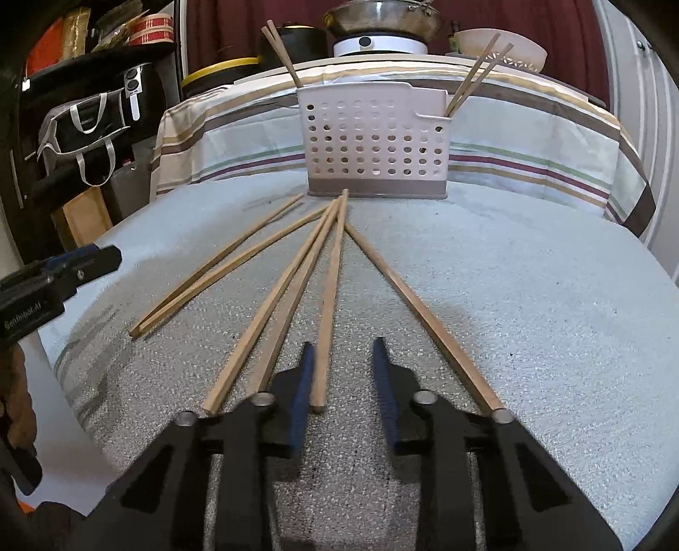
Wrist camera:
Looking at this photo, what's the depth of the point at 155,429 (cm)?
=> 9.4
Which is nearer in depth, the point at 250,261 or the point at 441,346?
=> point at 441,346
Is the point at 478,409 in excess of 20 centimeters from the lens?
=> No.
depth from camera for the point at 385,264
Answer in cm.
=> 18.4
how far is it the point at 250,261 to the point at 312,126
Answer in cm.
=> 19.3
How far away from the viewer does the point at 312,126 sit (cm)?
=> 27.5
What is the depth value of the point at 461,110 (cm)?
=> 35.1
